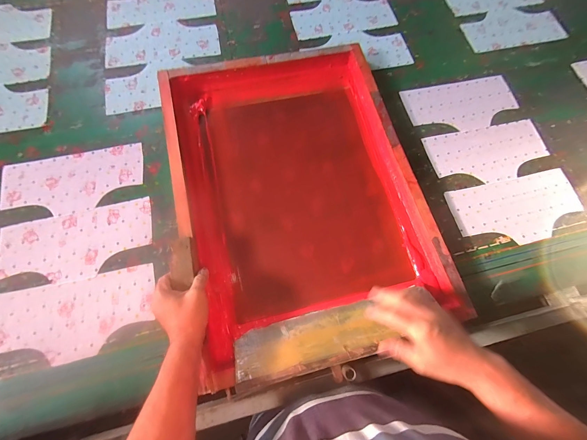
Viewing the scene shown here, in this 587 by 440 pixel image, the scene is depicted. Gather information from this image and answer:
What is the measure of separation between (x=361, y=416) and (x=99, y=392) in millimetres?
464

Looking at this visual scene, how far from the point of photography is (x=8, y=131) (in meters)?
0.663

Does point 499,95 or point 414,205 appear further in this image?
point 499,95

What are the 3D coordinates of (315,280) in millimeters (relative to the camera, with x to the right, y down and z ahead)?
(46, 124, 552)

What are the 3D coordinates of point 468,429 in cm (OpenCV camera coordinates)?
(35.0, 41.9, 53.5)

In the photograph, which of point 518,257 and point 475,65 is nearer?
point 518,257

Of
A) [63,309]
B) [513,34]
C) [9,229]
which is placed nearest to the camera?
[63,309]

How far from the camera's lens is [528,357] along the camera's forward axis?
1480 millimetres

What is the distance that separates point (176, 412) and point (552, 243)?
823mm

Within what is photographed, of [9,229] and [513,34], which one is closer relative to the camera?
[9,229]

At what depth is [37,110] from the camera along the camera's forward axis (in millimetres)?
685

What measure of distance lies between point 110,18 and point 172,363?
0.972 meters

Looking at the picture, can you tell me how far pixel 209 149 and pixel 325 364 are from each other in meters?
0.521

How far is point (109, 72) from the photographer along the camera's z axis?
28.82 inches

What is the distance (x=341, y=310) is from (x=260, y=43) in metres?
0.754

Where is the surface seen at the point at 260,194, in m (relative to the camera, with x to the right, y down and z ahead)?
(-0.074, -0.056, 0.594)

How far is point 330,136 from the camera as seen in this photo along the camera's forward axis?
2.159 feet

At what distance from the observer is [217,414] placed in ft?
1.612

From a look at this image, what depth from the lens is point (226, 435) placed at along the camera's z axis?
2.490ft

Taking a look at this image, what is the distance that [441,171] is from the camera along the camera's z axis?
0.655m

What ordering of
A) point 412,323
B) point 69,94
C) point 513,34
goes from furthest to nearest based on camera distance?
point 513,34
point 69,94
point 412,323

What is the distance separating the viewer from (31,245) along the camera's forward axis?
0.572 metres

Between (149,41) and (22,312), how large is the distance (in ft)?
2.447
